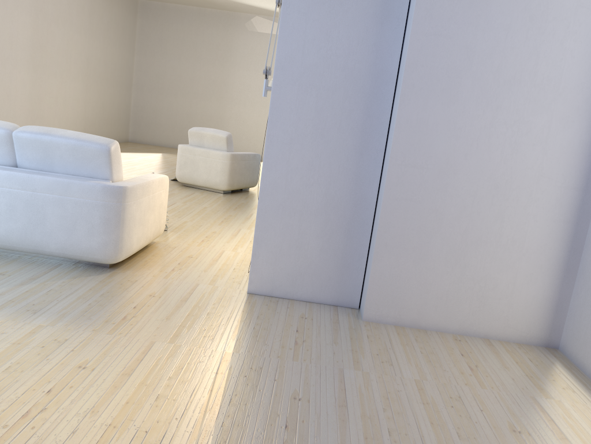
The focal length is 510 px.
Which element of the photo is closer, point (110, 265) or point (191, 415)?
point (191, 415)

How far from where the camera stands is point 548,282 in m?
2.96

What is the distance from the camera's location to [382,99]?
300 cm

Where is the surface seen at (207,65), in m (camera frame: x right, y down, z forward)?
(-2.25, -4.01, 13.11)

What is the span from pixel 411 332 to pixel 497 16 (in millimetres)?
1793

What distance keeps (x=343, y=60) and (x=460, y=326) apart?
1710mm

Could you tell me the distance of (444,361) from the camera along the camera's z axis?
8.70 ft

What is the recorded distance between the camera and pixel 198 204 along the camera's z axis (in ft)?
19.9

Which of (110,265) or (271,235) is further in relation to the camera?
(110,265)

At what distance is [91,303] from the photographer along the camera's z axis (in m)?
2.77

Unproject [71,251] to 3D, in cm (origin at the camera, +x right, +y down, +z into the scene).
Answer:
(-143, 19, 327)

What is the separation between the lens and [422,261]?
2.97 m

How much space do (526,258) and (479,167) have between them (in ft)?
1.96

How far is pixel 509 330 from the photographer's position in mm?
3027

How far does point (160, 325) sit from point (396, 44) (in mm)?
2032

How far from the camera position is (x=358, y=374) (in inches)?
93.5

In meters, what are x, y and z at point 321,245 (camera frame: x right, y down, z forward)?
(0.16, 0.15, 3.18)

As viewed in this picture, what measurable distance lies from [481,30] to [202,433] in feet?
7.83

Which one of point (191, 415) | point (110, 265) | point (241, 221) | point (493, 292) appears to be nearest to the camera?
point (191, 415)

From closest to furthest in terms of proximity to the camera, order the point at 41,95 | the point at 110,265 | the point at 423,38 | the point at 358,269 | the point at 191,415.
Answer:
the point at 191,415
the point at 423,38
the point at 358,269
the point at 110,265
the point at 41,95

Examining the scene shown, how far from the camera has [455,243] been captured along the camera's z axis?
294cm

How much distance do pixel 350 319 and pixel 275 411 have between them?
1.14 m

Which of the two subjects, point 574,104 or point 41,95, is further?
point 41,95
